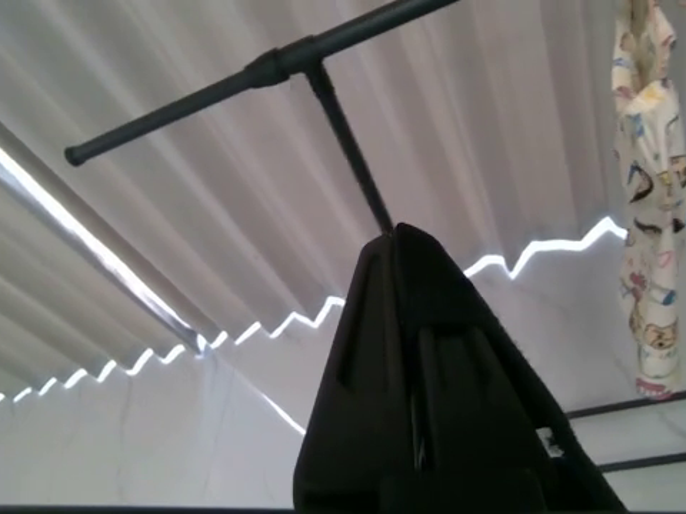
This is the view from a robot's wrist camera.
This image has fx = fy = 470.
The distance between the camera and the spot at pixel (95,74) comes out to 1.12 m.
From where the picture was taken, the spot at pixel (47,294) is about 1.73 m away.
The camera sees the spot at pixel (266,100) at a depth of 1.14 m.
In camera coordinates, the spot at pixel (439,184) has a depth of 1.30 m.
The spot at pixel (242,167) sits 1.28 m from the camera.
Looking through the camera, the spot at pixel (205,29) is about 1.05 m away.
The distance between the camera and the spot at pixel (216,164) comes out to 1.28 m.
